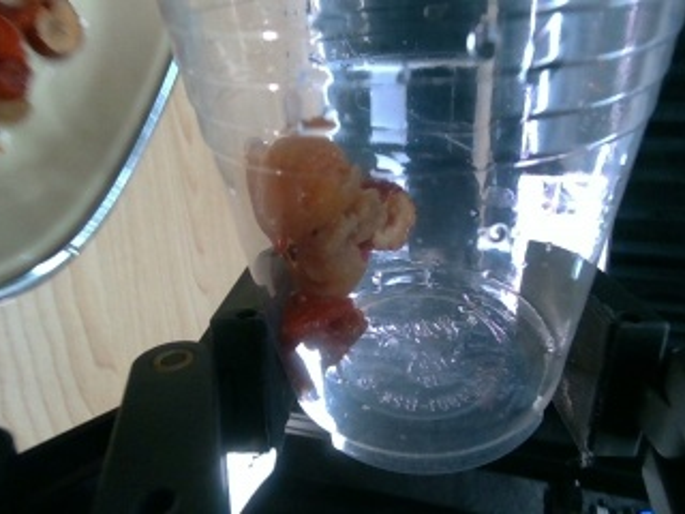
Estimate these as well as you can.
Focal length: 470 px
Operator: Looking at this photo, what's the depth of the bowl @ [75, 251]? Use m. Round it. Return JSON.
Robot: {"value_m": 0.11}
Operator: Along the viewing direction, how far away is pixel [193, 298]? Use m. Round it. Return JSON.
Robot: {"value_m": 0.36}
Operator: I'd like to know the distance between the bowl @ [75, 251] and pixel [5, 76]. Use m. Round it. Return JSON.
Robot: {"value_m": 0.04}
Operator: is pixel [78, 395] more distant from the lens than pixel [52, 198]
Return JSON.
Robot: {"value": true}
